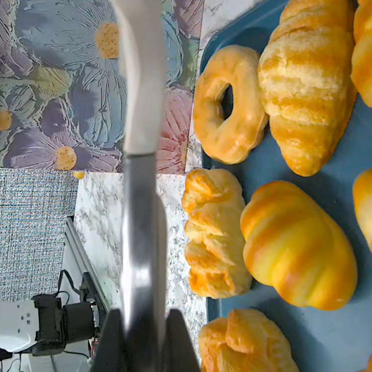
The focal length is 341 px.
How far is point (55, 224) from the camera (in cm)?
93.2
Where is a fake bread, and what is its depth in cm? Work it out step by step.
Pixel: (299, 245)
Endpoints: (266, 285), (329, 216)
Apparent span = sqrt((329 - 266)^2 + (285 - 216)^2) = 93 px
True span ≈ 6.2 cm
Depth = focal length * true span / apparent span = 341 * 6.2 / 93 = 22.7 cm
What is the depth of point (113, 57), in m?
0.364
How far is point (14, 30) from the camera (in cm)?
31.7
